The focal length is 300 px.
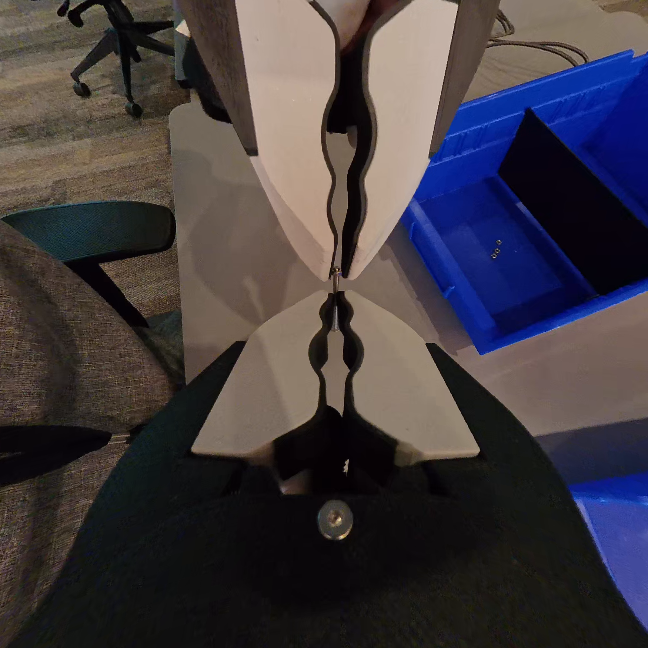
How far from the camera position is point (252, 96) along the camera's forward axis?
8.5 centimetres

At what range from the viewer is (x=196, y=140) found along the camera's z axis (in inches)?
16.43

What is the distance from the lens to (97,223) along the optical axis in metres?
0.385

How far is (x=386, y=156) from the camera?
10.1cm

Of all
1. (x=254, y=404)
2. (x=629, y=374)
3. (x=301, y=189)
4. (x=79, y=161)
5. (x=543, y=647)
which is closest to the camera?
(x=543, y=647)

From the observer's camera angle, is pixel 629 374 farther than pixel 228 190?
No

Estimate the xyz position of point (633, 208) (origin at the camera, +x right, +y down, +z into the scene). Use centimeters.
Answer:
(35.7, -13.3, 32.3)

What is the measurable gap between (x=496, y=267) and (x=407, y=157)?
0.262 m

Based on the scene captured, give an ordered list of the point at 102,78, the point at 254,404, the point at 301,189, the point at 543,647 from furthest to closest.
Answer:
the point at 102,78 > the point at 301,189 > the point at 254,404 > the point at 543,647

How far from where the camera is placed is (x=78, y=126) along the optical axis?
5.120 ft

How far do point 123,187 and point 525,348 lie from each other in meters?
1.696

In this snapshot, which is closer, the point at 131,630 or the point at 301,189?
the point at 131,630

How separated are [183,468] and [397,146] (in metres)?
0.112

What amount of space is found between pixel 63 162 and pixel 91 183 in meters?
0.230

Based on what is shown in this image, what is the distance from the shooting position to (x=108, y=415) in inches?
10.48

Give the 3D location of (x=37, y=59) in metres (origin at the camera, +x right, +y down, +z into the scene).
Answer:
(-1.697, -1.583, 1.798)

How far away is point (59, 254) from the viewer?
37.3 centimetres

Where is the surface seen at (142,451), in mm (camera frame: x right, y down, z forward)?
(-39, 27, 67)

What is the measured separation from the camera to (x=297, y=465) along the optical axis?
7.5 centimetres

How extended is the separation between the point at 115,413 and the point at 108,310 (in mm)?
100

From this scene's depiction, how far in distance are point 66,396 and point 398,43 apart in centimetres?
29.3

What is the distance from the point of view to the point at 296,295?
1.063 ft
